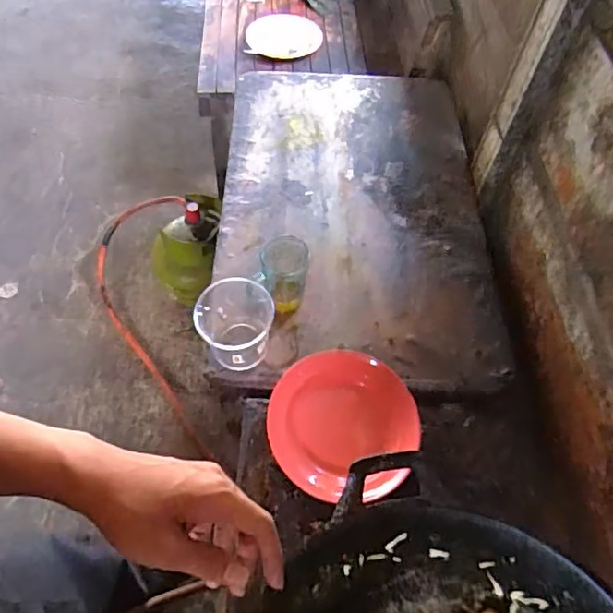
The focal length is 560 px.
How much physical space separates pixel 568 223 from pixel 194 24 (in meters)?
1.968

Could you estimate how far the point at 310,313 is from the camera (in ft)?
3.089

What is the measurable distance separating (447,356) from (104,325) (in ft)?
3.299

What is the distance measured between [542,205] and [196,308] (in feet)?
1.924

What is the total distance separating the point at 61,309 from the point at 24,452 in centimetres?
132.2

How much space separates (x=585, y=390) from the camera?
82.5cm

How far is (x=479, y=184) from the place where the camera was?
3.460ft

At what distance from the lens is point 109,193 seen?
195.8cm

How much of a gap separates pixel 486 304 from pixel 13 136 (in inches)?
71.35

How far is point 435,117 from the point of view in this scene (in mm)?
1179

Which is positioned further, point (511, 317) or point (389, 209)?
point (389, 209)

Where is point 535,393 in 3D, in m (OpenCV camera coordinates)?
(0.337, 0.123, 0.863)

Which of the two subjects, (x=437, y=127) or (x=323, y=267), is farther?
(x=437, y=127)

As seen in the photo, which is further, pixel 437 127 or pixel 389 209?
pixel 437 127

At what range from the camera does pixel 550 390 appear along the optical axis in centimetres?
85.5

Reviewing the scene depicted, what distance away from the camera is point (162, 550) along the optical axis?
36.9 cm

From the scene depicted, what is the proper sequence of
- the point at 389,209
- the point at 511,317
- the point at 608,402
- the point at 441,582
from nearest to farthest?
the point at 441,582 < the point at 608,402 < the point at 511,317 < the point at 389,209

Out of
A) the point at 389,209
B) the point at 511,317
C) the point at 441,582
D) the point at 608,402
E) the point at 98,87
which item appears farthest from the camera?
the point at 98,87

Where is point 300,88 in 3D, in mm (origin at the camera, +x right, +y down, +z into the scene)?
(-14, -495, 1203)

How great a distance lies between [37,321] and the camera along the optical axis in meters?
1.551

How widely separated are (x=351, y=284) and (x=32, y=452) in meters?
0.691

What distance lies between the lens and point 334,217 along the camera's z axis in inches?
41.40

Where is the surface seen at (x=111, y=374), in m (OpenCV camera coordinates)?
(-0.520, 0.174, 1.479)
